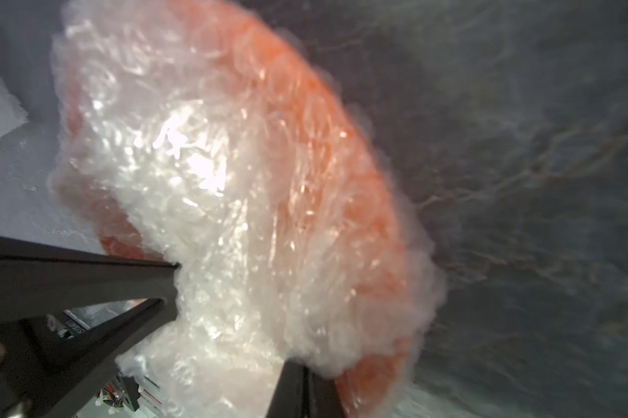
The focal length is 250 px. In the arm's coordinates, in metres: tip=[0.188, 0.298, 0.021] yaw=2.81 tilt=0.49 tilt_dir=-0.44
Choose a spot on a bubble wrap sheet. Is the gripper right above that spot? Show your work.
Bubble wrap sheet: at (171, 64)
Going straight down, the gripper lands at: (314, 337)
Gap right in the image ≈ -0.028 m
Gap up in the image ≈ 0.092 m
Image right, in the arm's axes = (cos(yaw), sin(yaw)) = (cos(2.81), sin(2.81)) = (-0.946, 0.326)
Image up, in the arm's axes = (-sin(yaw), cos(yaw)) = (-0.326, -0.946)
Move = gap right × image right + gap up × image up = -0.028 × (-0.946, 0.326) + 0.092 × (-0.326, -0.946) = (-0.004, -0.096) m
Target = tip + move = (0.188, 0.298) + (-0.004, -0.096) = (0.184, 0.202) m
Length of the move = √((-0.004)² + (-0.096)²) = 0.096 m
Lined up (within 0.02 m)? 0.096 ≥ 0.02, so no
